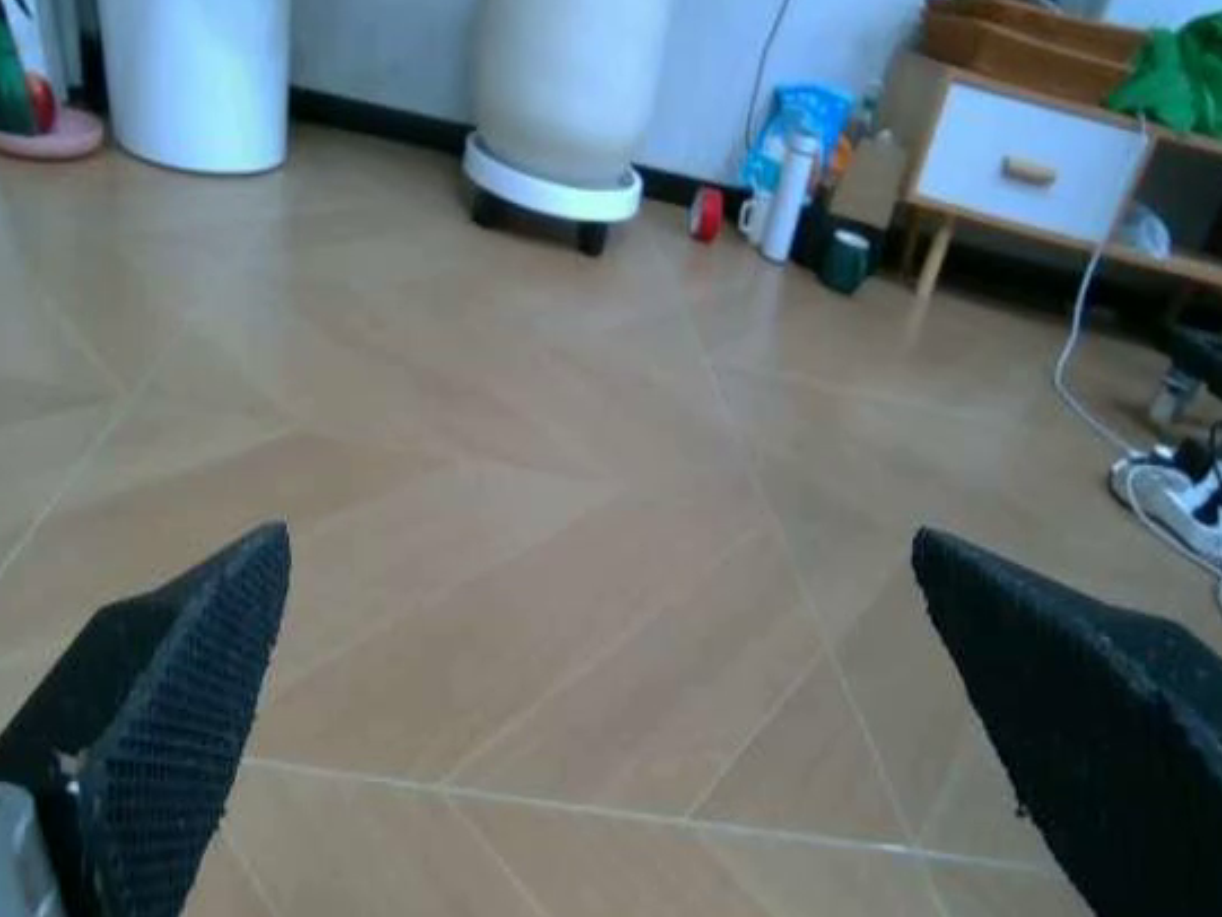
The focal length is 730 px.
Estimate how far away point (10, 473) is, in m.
0.75
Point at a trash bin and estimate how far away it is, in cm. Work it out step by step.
Position in the image: (197, 55)
Edges: (107, 80), (287, 80)
Size in the image = 287 - 107 = 180 px
Physical size ≈ 34.7 cm
Distance = focal length * physical size / size in the image = 730 * 34.7 / 180 = 140.7 cm
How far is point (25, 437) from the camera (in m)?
0.79
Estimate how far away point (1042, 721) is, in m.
0.10
